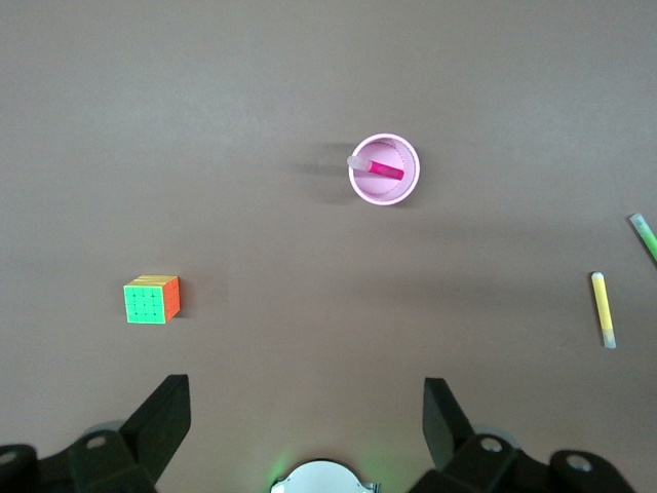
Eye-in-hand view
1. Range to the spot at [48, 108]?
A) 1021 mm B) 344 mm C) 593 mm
C) 593 mm
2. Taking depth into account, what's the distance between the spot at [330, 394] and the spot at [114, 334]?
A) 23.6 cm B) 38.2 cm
B) 38.2 cm
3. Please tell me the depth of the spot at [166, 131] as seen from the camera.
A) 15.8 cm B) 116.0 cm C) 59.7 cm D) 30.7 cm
C) 59.7 cm
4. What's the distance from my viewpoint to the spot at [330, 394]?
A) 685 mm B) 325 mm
A) 685 mm
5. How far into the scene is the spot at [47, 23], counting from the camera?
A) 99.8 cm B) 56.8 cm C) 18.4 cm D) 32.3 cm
B) 56.8 cm
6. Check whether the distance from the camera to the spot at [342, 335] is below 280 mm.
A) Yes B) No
B) No
